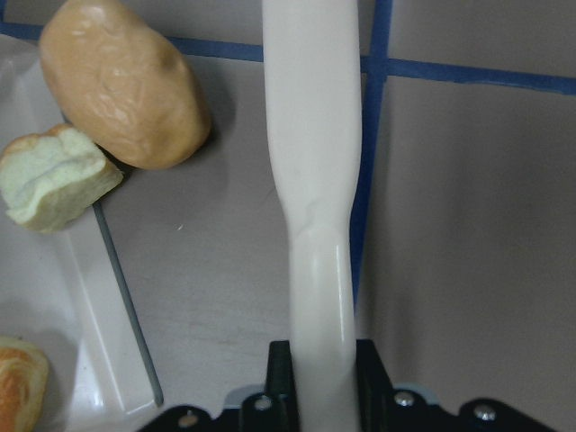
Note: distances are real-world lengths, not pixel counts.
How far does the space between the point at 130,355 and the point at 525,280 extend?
22.0 centimetres

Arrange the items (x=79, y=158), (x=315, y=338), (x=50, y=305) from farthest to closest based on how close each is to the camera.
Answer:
1. (x=50, y=305)
2. (x=79, y=158)
3. (x=315, y=338)

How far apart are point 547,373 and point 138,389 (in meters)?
0.221

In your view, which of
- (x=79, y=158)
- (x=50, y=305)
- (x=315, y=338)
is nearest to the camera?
(x=315, y=338)

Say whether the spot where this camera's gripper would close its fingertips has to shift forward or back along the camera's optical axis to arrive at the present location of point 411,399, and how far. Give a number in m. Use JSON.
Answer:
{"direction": "back", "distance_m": 0.048}

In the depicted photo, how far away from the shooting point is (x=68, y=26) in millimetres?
201

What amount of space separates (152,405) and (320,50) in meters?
0.204

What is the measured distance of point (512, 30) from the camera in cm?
23.4

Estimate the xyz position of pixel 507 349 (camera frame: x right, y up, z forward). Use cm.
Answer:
(11.5, -7.1, 22.0)

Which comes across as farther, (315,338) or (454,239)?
(454,239)

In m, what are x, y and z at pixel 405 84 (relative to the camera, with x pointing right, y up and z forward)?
(0.065, 0.075, 0.237)

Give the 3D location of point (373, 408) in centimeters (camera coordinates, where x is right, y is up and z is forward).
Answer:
(2.5, -5.8, 12.5)

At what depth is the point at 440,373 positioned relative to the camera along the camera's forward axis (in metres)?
0.222

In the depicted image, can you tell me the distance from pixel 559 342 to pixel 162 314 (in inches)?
8.44

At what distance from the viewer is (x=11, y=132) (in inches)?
10.01

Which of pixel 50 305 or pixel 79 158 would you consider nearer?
pixel 79 158

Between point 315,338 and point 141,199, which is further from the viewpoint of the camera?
point 141,199

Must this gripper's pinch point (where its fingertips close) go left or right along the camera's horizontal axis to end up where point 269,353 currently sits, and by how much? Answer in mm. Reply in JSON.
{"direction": "left", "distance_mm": 19}

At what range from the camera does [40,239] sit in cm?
24.6

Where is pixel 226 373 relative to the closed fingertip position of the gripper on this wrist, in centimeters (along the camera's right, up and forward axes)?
(-4.7, -2.9, 7.1)

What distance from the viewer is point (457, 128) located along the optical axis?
0.232 m

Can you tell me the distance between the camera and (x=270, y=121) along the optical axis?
0.175 metres

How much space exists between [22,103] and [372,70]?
0.697ft

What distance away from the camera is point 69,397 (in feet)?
0.779

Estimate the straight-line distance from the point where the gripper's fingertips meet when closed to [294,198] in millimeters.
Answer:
66

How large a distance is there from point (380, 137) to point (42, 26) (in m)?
0.219

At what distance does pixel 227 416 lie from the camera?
4.45 inches
